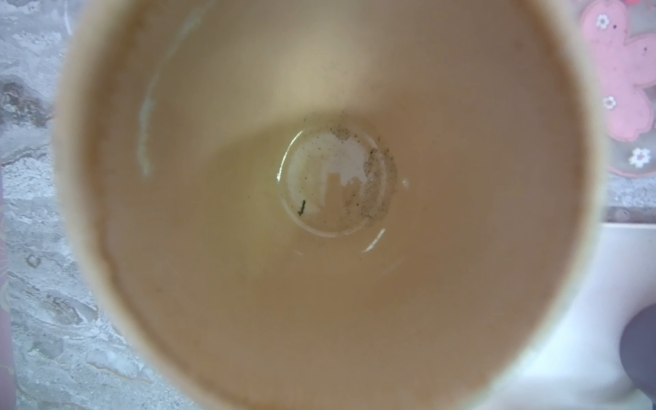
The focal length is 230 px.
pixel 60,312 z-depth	0.217 m
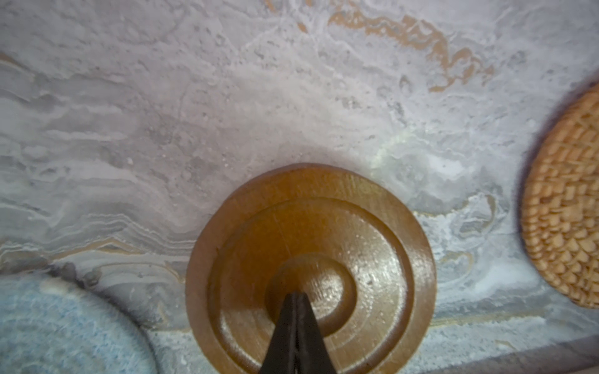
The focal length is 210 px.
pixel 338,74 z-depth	0.085 m
